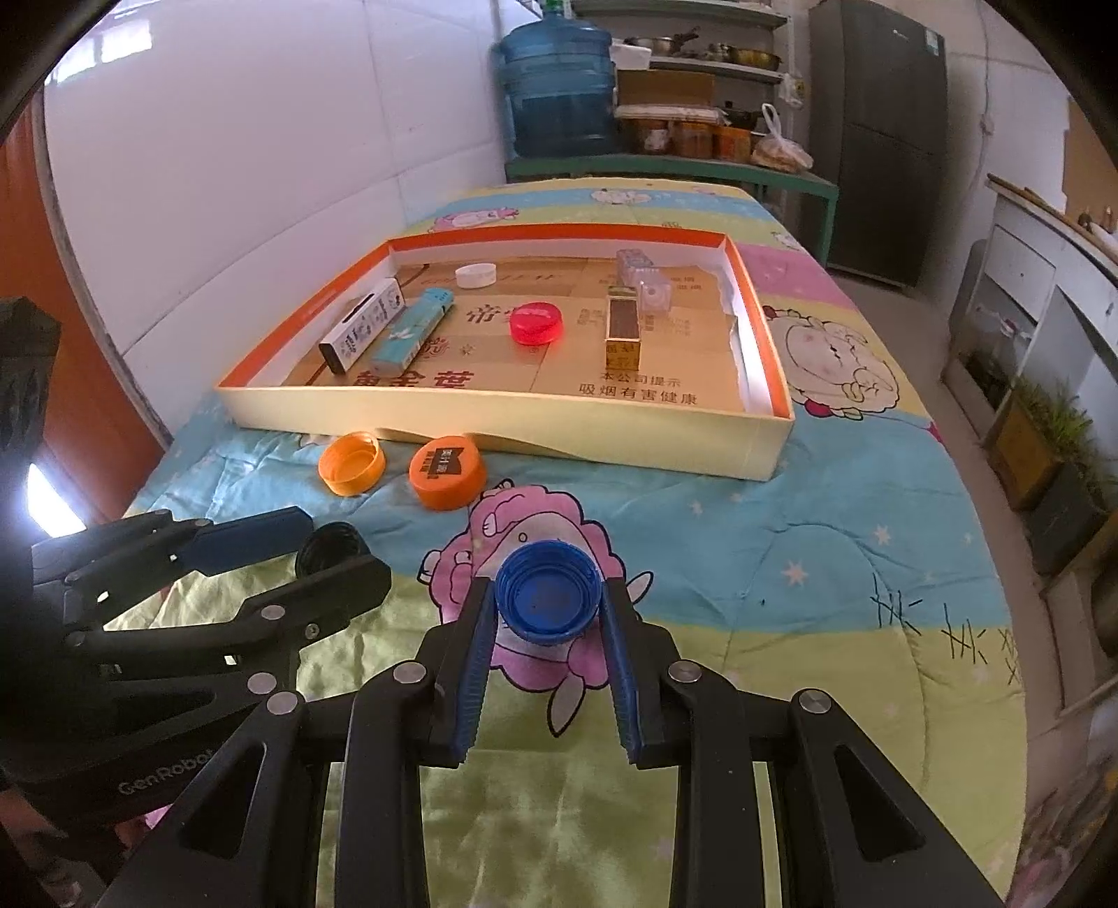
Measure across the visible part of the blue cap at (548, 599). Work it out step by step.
True size ≈ 3.1 cm
Endpoints: (548, 540), (548, 645)
Size in the image = 645 - 540 = 105 px
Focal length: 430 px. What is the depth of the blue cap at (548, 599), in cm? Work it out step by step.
Depth = focal length × true size / size in the image = 430 × 3.1 / 105 = 12.7 cm
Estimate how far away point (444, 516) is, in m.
0.164
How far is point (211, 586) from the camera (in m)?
0.147
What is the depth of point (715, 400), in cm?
19.4
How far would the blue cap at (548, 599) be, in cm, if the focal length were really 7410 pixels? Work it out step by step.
Depth = focal length × true size / size in the image = 7410 × 3.1 / 105 = 218.8 cm
